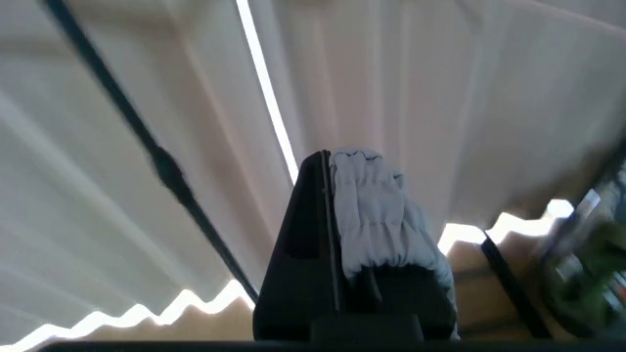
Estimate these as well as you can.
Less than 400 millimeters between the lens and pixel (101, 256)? no
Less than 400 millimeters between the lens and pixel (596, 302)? no
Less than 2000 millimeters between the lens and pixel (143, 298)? yes
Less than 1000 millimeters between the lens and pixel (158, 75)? yes
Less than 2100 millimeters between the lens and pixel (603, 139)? yes
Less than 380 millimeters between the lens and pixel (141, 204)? no
